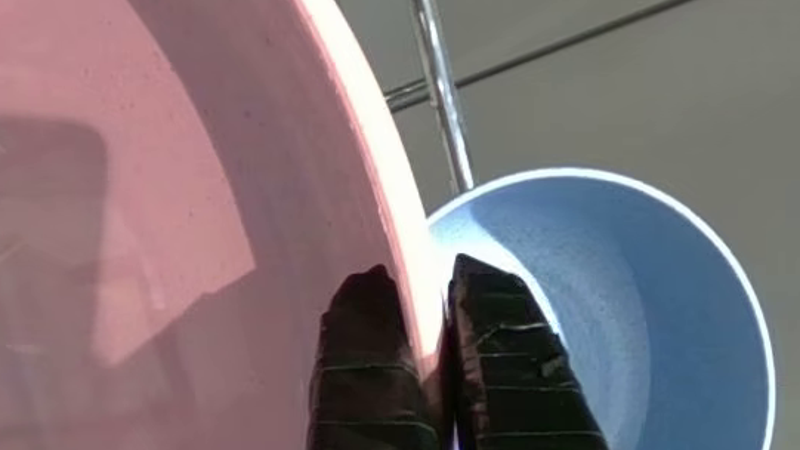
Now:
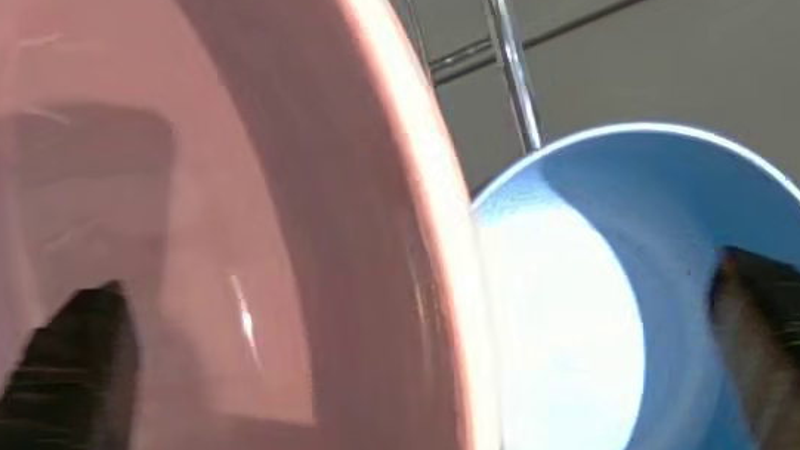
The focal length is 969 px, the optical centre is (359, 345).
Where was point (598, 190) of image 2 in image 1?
[527, 231]
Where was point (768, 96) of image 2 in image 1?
[692, 142]
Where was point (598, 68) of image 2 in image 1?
[531, 109]
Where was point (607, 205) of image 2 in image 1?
[536, 246]
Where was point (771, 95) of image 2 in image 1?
[694, 141]
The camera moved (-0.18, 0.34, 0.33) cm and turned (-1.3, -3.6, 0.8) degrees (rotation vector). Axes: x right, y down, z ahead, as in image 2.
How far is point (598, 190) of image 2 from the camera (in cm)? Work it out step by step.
Match in image 1: (527, 231)
Lens distortion: small
Without the rotation = (527, 231) rotated by (1.3, 3.6, -0.8) degrees = (589, 204)
Disparity in y = 204 − 190 = 14 px
Pixels from centre = 204 − 345 = -141 px
Depth = (focal length × move down − pixels from centre × move ahead) ÷ disparity = (969 × 0.34 − (-141) × 0.33) ÷ 14 = (329.46 − (-46.53)) ÷ 14 = 375.99 ÷ 14 = 26.9 cm
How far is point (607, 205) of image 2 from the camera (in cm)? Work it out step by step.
Match in image 1: (536, 246)
Lens distortion: small
Without the rotation = (536, 246) rotated by (1.3, 3.6, -0.8) degrees = (599, 219)
Disparity in y = 219 − 205 = 14 px
Pixels from centre = 219 − 345 = -126 px
Depth = (focal length × move down − pixels from centre × move ahead) ÷ disparity = (969 × 0.34 − (-126) × 0.33) ÷ 14 = (329.46 − (-41.58)) ÷ 14 = 371.04 ÷ 14 = 26.5 cm
